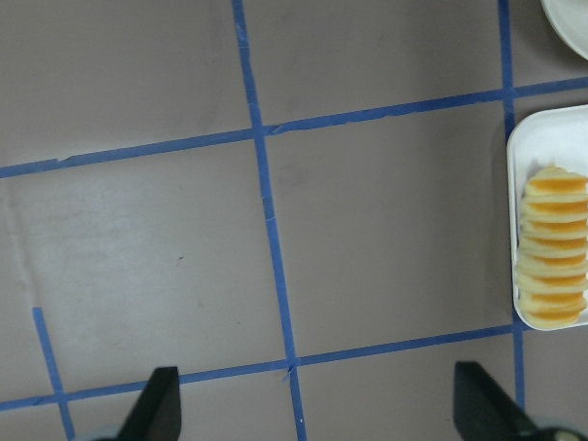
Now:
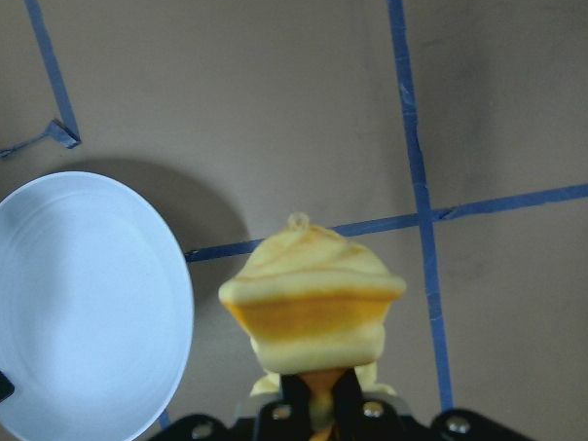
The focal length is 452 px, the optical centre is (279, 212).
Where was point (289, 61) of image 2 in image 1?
[150, 1]
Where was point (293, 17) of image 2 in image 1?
out of view
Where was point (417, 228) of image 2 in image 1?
[252, 141]
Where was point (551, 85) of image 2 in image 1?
[345, 30]
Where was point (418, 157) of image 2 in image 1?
[250, 82]
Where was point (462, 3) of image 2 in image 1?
out of view
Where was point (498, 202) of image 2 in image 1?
[313, 121]
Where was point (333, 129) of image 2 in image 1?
[185, 57]
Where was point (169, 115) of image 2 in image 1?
[53, 38]
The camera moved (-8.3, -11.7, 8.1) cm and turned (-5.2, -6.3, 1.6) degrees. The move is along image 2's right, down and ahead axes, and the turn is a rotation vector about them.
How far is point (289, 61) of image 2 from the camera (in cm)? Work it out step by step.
In image 1: (150, 1)
Lens distortion: small
Without the rotation = (150, 1) rotated by (5.2, 6.3, -1.6) degrees = (191, -42)
Disparity in y = -42 - 61 = -103 px
Pixels from centre = -42 - 212 = -254 px
Depth = (focal length * move down - pixels from centre * move ahead) / disparity = (452 * (-11.7) - (-254) * 8.1) / (-103) = (-5288.4 - (-2057.4)) / (-103) = -3231 / (-103) = 31.4 cm
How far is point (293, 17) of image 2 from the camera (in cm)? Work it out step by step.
In image 1: out of view, so can't triangulate
Estimated depth: about 30.0 cm
